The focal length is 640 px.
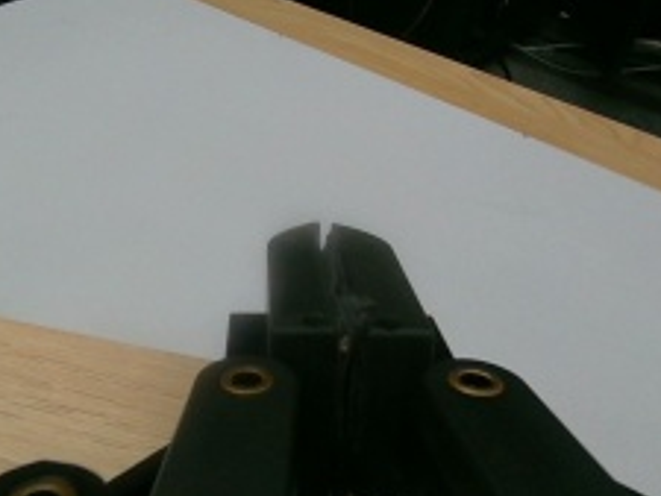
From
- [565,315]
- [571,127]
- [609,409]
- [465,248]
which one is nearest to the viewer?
[609,409]

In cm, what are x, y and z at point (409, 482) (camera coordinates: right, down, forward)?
(1.0, 3.0, 8.2)

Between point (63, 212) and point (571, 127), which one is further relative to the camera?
point (571, 127)

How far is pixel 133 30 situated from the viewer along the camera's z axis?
18.44 inches

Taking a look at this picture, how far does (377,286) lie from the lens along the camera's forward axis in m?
0.09

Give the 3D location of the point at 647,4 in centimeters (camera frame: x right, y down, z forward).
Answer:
(68.4, -53.1, 147.2)

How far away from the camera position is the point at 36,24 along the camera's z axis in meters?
0.47

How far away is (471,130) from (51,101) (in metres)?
0.26

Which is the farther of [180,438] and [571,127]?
[571,127]

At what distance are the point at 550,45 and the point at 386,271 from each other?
187.8 centimetres

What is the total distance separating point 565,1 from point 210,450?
200.4 cm

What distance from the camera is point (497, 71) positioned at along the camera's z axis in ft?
5.47

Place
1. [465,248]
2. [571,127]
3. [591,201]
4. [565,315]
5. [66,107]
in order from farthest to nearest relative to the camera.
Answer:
[571,127] → [66,107] → [591,201] → [465,248] → [565,315]

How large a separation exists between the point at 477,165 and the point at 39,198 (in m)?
0.24

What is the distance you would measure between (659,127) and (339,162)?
1.43m

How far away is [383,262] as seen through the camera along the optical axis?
0.10 meters

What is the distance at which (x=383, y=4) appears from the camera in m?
1.49

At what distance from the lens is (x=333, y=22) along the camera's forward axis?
546 millimetres

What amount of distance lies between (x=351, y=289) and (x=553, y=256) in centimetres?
25.0

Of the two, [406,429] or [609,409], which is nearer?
[406,429]

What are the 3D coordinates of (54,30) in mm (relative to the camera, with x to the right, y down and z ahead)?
(-209, -165, 463)

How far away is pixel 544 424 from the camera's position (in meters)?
0.07

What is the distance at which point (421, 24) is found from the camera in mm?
1484
